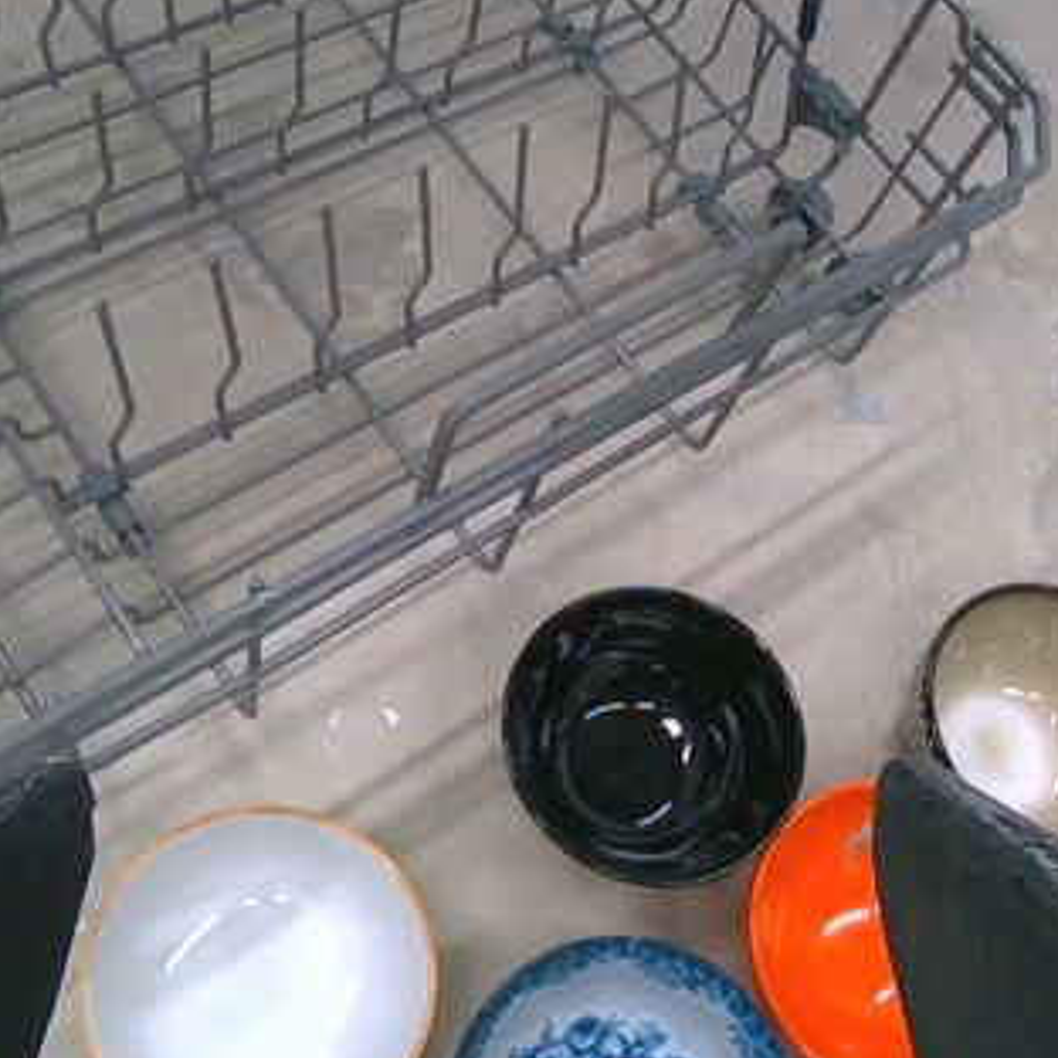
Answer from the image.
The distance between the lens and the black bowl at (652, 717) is 52.4 centimeters.
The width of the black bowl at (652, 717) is 11.1 centimeters.
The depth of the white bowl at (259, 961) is 46.1 centimeters.
